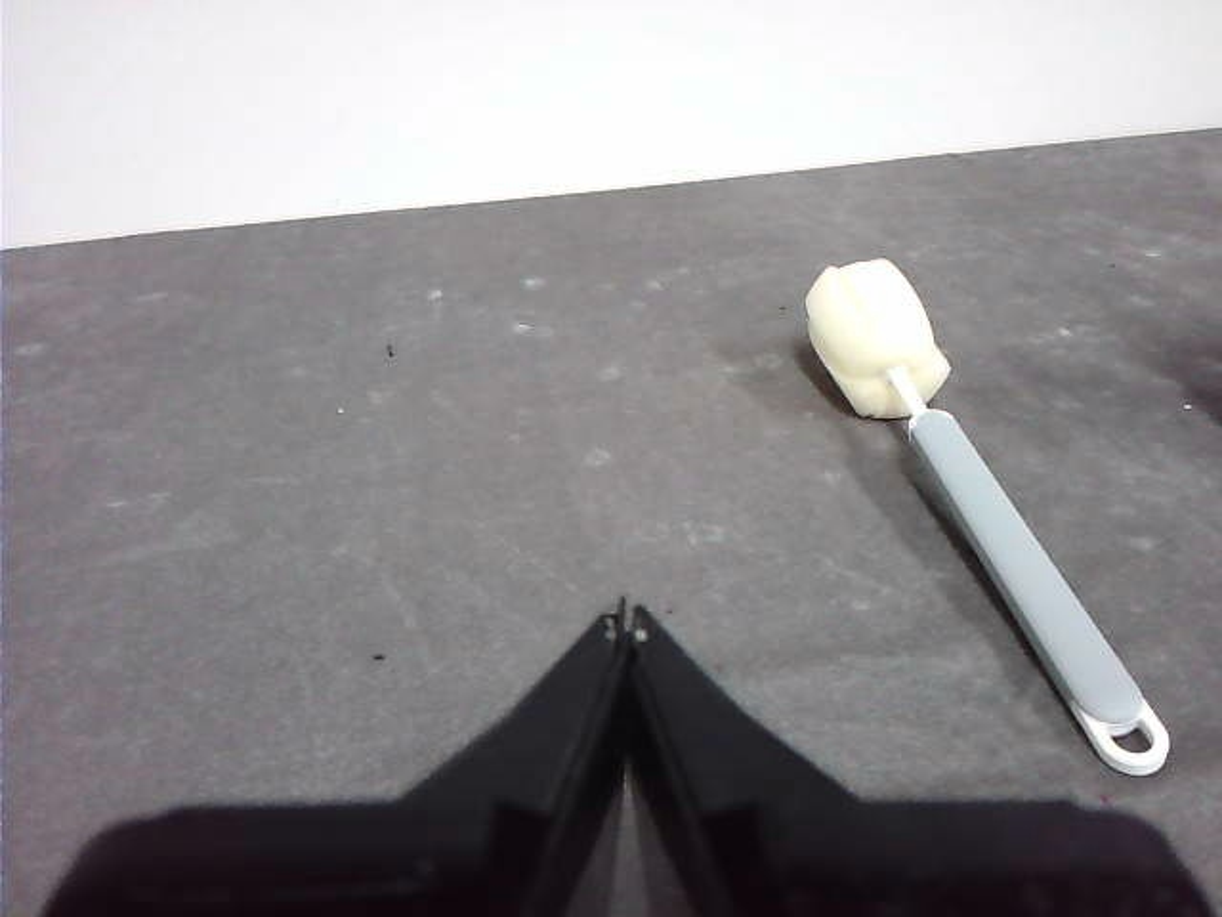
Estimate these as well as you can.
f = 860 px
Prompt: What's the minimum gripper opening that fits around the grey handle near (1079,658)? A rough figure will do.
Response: 19 millimeters

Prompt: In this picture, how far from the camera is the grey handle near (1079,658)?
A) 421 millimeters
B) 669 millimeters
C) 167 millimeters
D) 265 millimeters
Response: D) 265 millimeters

